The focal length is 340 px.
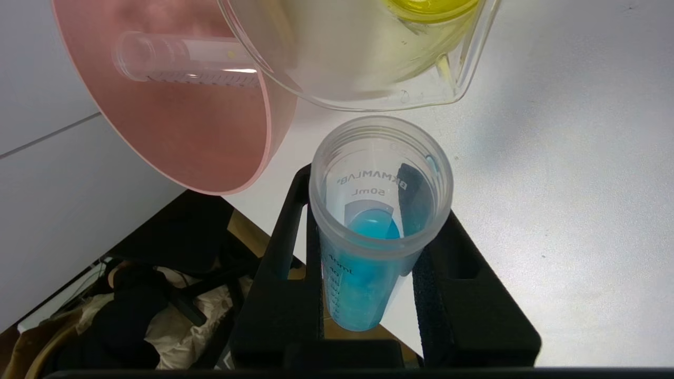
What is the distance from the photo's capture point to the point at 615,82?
155 millimetres

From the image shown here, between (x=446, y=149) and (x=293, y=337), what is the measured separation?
174 millimetres

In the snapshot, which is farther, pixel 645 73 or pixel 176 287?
pixel 176 287

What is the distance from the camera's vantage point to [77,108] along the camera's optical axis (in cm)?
33.1

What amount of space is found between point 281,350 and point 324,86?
19.2 centimetres

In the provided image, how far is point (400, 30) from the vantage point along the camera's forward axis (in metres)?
0.185

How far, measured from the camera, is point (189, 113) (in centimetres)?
25.3

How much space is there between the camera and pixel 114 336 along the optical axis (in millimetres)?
753

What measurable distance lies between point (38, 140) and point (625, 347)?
1.675ft

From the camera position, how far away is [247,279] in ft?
3.302

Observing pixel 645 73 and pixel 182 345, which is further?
pixel 182 345

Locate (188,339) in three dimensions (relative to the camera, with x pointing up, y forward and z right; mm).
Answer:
(-395, 871, -375)

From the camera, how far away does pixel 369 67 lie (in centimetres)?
20.6

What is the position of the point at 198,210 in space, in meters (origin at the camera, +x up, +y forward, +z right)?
(-0.065, 0.916, -0.364)

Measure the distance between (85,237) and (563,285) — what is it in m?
0.593

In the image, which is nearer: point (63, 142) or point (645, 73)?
point (645, 73)

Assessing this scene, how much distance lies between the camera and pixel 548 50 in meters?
0.160
